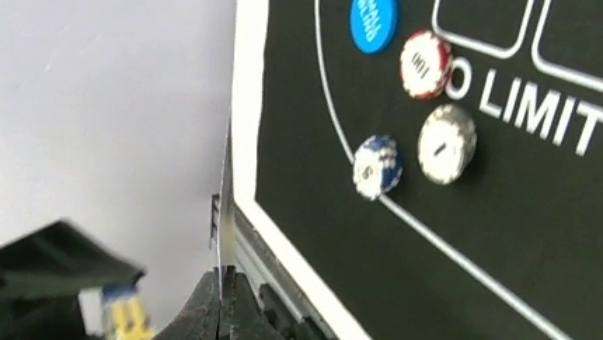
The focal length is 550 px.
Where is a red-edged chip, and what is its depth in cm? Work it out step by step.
Location: (427, 62)
Edges: (425, 31), (425, 99)
Apparent span = 99 - 31 = 68 px
True span ~ 4.1 cm
Depth = focal length * true span / apparent span = 550 * 4.1 / 68 = 33.2 cm
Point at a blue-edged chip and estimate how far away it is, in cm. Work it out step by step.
Location: (375, 166)
Edges: (377, 135), (377, 198)
Apparent span = 198 - 135 = 63 px
True span ~ 4.5 cm
Depth = focal length * true span / apparent span = 550 * 4.5 / 63 = 39.3 cm
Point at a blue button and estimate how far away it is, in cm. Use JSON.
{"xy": [372, 16], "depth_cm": 38.8}
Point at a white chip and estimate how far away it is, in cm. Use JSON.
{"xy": [445, 142], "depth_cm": 32.6}
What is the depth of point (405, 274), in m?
0.40
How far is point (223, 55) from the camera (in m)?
0.71
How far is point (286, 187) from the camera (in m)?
0.57
